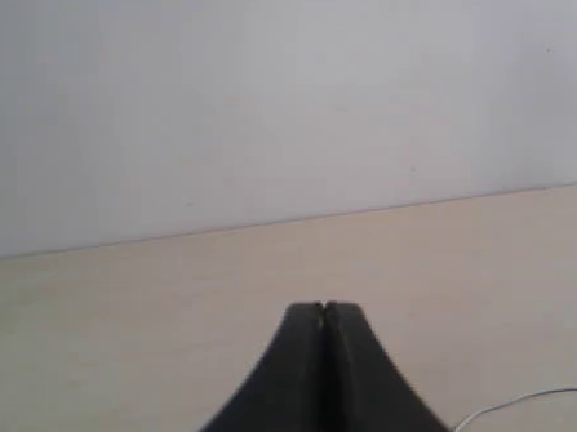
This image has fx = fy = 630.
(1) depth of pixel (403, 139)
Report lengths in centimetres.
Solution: 68.7 cm
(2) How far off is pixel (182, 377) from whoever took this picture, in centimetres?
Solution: 48.7 cm
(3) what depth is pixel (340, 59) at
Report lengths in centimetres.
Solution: 63.7 cm
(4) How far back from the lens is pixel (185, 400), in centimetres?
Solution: 46.3 cm
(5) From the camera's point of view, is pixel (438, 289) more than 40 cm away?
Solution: yes
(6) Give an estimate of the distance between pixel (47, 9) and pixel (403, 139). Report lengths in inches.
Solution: 14.8 in
